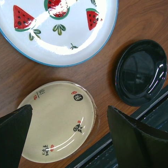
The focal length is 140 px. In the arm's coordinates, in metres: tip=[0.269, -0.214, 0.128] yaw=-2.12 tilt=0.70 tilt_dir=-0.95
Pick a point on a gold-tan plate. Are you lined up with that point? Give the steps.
Gold-tan plate: at (59, 121)
Going straight down, the gripper lands at: (54, 89)
Error right in the picture ≈ 0.009 m
Error up in the picture ≈ -0.066 m
Picture right, in the arm's axes = (cos(yaw), sin(yaw)) = (cos(-2.12), sin(-2.12)) = (-0.522, -0.853)
Picture up, in the arm's axes = (-sin(yaw), cos(yaw)) = (0.853, -0.522)
Move = error right × picture right + error up × picture up = 0.009 × (-0.522, -0.853) + (-0.066) × (0.853, -0.522) = (-0.061, 0.027) m
New position = tip + move = (0.269, -0.214) + (-0.061, 0.027) = (0.208, -0.187) m
Distance to move = √((-0.061)² + 0.027²) = 0.067 m
Lined up (within 0.02 m)? 0.067 ≥ 0.02, so no
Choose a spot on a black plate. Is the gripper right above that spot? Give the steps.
Black plate: at (141, 71)
Going straight down, the gripper lands at: (54, 89)
Error right in the picture ≈ 0.206 m
Error up in the picture ≈ 0.022 m
Picture right, in the arm's axes = (cos(yaw), sin(yaw)) = (cos(-2.12), sin(-2.12)) = (-0.522, -0.853)
Picture up, in the arm's axes = (-sin(yaw), cos(yaw)) = (0.853, -0.522)
Move = error right × picture right + error up × picture up = 0.206 × (-0.522, -0.853) + 0.022 × (0.853, -0.522) = (-0.089, -0.187) m
New position = tip + move = (0.269, -0.214) + (-0.089, -0.187) = (0.180, -0.401) m
Distance to move = √((-0.089)² + (-0.187)²) = 0.207 m
Lined up (within 0.02 m)? 0.207 ≥ 0.02, so no
